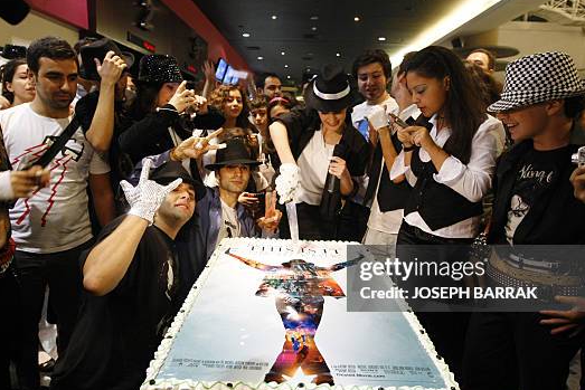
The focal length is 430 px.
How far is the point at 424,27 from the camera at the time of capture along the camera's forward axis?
8096mm

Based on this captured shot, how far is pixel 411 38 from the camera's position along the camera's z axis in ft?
29.8

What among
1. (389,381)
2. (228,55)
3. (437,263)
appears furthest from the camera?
(228,55)

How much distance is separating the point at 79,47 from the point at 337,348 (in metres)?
1.63

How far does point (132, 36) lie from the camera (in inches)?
175

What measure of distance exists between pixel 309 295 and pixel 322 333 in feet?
0.70

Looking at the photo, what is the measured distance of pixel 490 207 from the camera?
1.96 metres

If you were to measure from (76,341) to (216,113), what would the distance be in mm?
1465

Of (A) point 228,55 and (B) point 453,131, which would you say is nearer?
(B) point 453,131

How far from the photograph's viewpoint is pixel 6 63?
70.8 inches

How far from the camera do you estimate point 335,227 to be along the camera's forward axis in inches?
93.8

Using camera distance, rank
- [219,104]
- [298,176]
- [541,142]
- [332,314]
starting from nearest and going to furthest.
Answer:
[332,314], [541,142], [298,176], [219,104]

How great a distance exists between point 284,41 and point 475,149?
8.34m

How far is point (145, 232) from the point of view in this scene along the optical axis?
1.35 m

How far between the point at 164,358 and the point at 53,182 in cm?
83

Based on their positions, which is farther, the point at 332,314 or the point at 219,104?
the point at 219,104

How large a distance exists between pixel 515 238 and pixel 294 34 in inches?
305

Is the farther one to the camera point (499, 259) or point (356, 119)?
point (356, 119)

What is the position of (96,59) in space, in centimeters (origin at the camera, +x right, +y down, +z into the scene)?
(-74, -51, 163)

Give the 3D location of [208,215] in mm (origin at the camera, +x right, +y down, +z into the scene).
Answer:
(-372, 89, 1910)

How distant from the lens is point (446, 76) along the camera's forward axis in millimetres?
1672

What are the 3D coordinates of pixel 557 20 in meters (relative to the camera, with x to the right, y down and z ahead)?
(4.35, -2.86, 7.24)

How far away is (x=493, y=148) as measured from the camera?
1.61 metres
